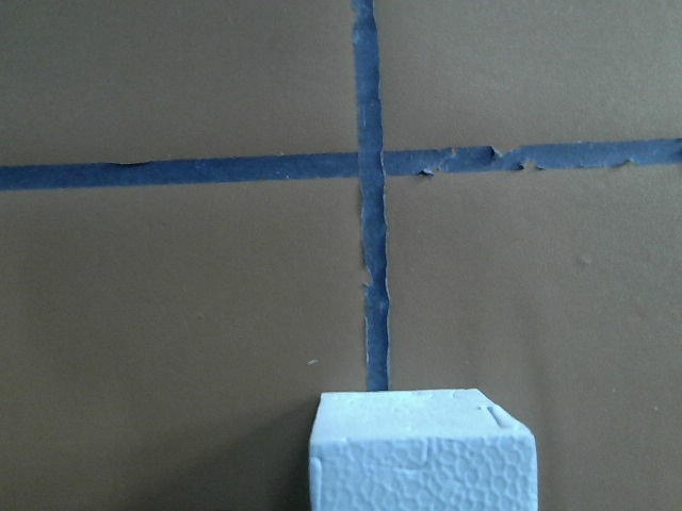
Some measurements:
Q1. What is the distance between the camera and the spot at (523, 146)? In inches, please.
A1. roughly 7.5 inches

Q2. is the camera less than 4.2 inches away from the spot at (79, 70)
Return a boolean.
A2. false

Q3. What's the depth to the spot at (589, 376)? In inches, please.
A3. roughly 7.4 inches

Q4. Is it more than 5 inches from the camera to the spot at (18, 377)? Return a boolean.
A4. true

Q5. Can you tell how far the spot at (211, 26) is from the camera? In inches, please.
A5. roughly 7.8 inches

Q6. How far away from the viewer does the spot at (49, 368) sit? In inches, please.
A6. roughly 7.6 inches

